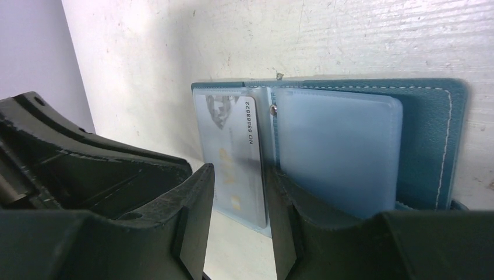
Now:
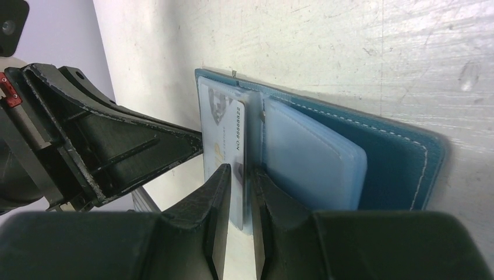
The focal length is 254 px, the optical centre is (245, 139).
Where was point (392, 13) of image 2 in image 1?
out of view
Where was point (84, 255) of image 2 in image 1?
on the gripper
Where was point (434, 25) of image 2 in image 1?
out of view
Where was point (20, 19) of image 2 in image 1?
moved
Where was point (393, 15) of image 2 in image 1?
out of view
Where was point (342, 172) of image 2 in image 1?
moved
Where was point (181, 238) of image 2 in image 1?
on the gripper
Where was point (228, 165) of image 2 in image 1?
moved
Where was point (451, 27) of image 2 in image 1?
out of view
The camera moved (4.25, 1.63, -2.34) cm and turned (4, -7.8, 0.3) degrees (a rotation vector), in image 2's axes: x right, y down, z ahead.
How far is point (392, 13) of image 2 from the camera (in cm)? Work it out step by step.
Match in image 1: out of view, so can't triangulate
Estimated depth: about 7.6 cm
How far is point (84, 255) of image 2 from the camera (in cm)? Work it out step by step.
Match in image 1: it moves with the camera, so can't triangulate
Estimated depth: about 3.0 cm
